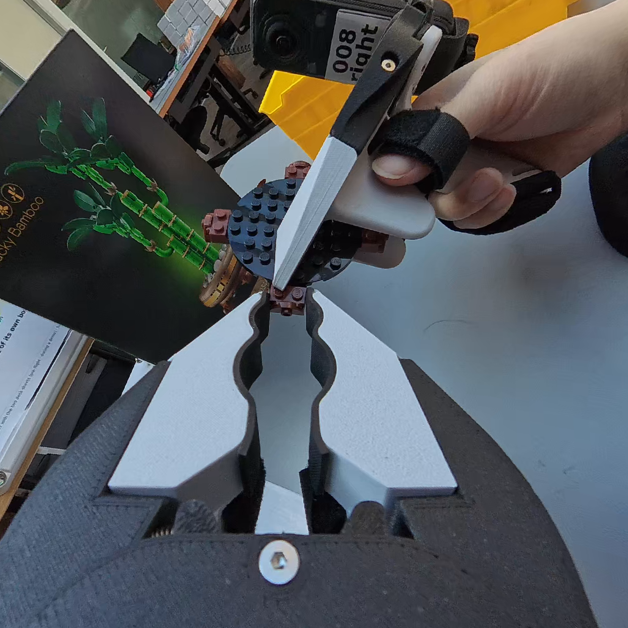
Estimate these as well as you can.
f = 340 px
How far is the surface at (166, 475) from me, looking through this camera?
A. 63 mm B. 107 mm C. 22 mm D. 37 mm
A

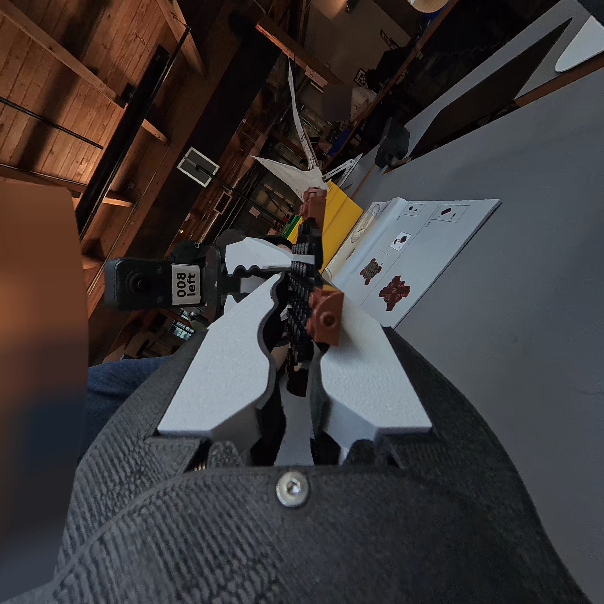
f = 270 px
How far is the surface at (364, 246) from me, looking through this camera?
A. 446 mm B. 735 mm
A

